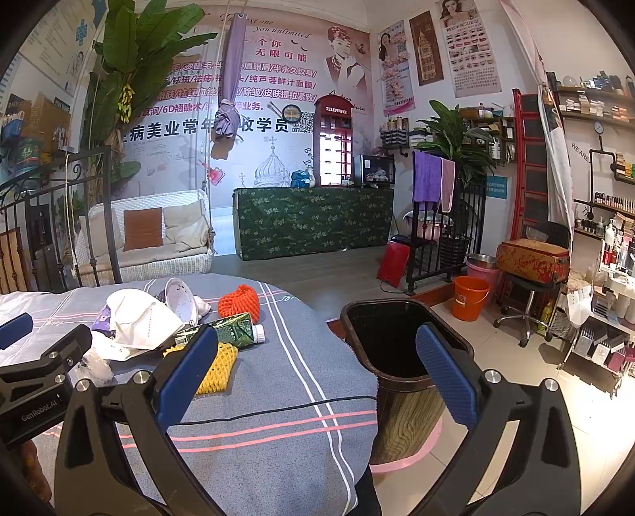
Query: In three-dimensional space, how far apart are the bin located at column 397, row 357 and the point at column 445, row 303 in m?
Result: 1.41m.
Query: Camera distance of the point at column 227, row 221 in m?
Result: 2.60m.
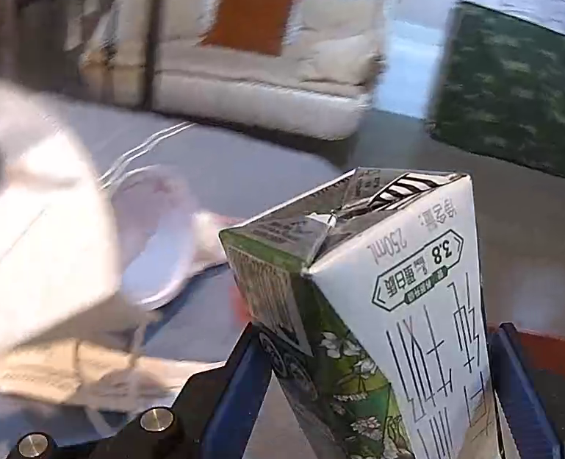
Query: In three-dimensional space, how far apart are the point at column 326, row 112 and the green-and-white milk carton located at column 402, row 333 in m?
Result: 1.35m.
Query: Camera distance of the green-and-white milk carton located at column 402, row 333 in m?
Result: 0.09m.
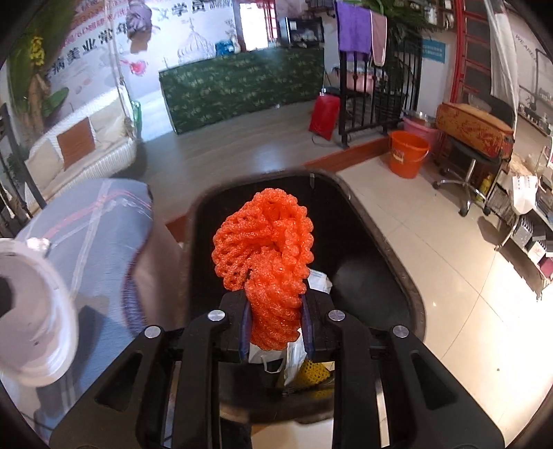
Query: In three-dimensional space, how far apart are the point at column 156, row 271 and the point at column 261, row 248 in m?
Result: 0.15m.
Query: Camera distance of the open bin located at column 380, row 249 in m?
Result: 0.19m.
